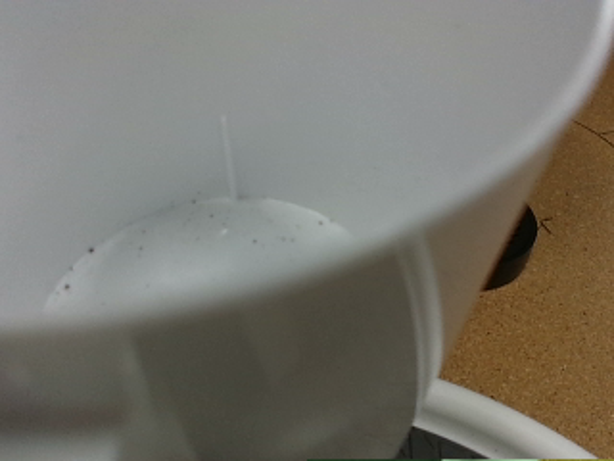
What's the camera's distance to the spot at (555, 219)?
[a] 302 mm
[b] 547 mm
[c] 93 mm
[d] 167 mm
[b] 547 mm
Let me know the depth of the spot at (495, 319).
[a] 234 mm
[b] 118 mm
[c] 461 mm
[d] 911 mm
[c] 461 mm
Measure the straight-line distance from the spot at (582, 371) to the spot at (574, 317).
[a] 26 mm
[b] 98 mm
[c] 191 mm
[d] 50 mm
[d] 50 mm
From the camera's point of view, which is nearer: the spot at (471, 379) or the spot at (591, 275)?
[a] the spot at (591, 275)
[b] the spot at (471, 379)
[b] the spot at (471, 379)
Say the depth of the spot at (574, 317).
[a] 464 mm
[b] 302 mm
[a] 464 mm
How far does the spot at (495, 319) sit from the spot at (555, 219)?
[a] 919 mm
[b] 493 mm
[c] 142 mm
[d] 264 mm
[c] 142 mm
What's nearer the camera in this picture, the spot at (547, 225) or the spot at (582, 371)?
[a] the spot at (547, 225)
[b] the spot at (582, 371)
[b] the spot at (582, 371)
